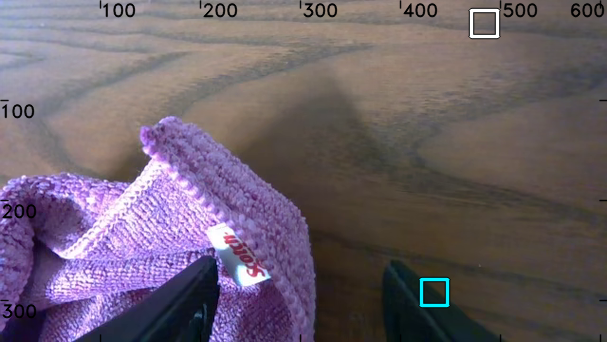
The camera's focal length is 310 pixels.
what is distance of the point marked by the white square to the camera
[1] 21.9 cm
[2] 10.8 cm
2
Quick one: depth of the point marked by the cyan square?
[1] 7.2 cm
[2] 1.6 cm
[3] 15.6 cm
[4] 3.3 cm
1
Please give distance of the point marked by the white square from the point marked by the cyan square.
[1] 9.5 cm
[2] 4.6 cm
1
